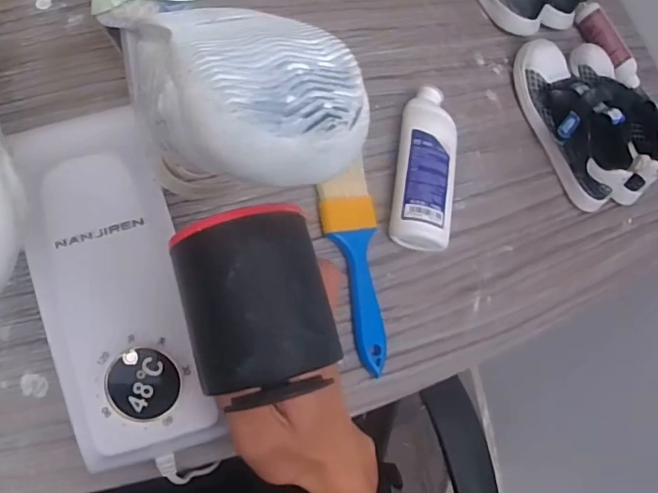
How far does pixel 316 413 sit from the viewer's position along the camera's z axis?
298 millimetres

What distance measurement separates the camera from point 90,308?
11.94 inches

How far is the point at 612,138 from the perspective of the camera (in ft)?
1.64

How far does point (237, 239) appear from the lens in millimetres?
213

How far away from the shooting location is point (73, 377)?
0.29 m

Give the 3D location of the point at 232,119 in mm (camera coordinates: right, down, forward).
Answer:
(-29, -39, 172)

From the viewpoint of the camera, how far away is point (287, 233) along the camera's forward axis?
22.3cm

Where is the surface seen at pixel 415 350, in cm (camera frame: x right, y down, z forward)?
(7.1, 8.1, 44.9)

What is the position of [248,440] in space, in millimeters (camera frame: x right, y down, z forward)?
(-36, 97, 277)

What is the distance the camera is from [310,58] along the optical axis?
0.663ft

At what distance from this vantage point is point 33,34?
408 millimetres

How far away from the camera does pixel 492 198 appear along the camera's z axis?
1.682 feet
